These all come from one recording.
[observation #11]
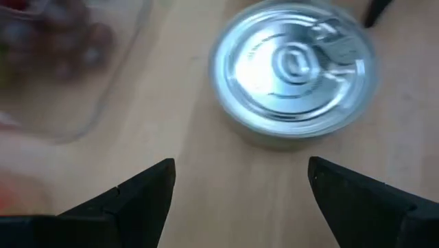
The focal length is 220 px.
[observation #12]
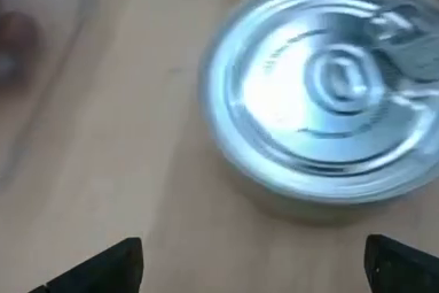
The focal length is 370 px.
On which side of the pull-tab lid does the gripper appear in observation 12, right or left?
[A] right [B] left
[B]

